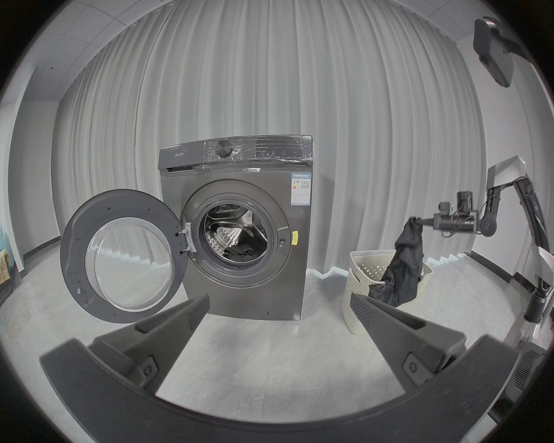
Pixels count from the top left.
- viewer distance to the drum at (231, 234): 34.2 in
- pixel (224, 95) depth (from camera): 31.8 in
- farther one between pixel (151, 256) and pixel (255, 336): Pixel (151, 256)
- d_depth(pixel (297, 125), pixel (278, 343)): 9.3 in
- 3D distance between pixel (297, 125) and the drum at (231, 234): 30.3 in
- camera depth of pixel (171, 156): 18.6 in
